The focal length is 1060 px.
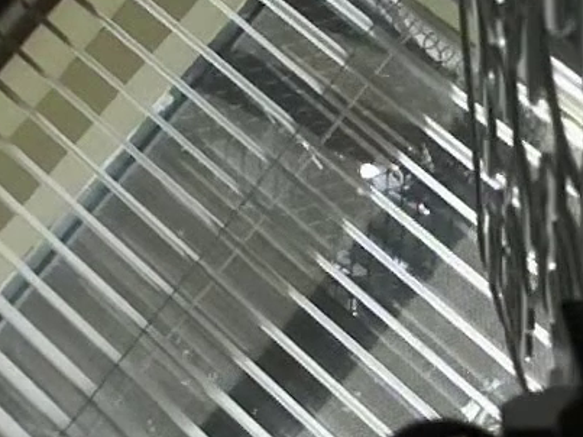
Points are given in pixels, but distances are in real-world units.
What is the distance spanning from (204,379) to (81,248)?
0.338 feet

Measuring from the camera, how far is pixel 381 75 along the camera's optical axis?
1.856 ft

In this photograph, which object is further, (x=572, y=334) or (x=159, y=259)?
(x=159, y=259)

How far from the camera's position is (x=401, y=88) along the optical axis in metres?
0.561

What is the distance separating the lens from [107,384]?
23.48 inches

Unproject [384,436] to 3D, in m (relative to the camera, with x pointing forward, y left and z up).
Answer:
(0.540, -0.048, -0.111)

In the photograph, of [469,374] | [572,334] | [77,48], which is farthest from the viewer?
[77,48]

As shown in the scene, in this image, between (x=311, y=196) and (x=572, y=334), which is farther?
(x=311, y=196)

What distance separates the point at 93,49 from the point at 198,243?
12.7 centimetres

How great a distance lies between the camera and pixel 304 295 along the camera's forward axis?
566 millimetres

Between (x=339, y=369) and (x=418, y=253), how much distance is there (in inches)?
2.89

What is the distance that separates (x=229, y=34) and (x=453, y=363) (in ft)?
0.722

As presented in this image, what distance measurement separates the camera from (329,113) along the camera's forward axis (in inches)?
22.57

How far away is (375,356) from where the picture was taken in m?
0.547

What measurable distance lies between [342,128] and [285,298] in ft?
0.315

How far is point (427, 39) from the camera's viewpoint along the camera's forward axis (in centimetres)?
55.9

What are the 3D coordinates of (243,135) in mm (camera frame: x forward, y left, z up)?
(589, 25, 45)

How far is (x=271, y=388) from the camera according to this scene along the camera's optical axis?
0.565 m

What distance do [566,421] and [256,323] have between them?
45.5cm

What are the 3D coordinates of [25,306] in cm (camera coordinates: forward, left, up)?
(61.4, 14.6, -4.9)

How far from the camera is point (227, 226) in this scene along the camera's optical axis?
586 mm

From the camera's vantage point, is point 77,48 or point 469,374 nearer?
point 469,374

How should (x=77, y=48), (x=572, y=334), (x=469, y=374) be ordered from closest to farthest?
(x=572, y=334), (x=469, y=374), (x=77, y=48)
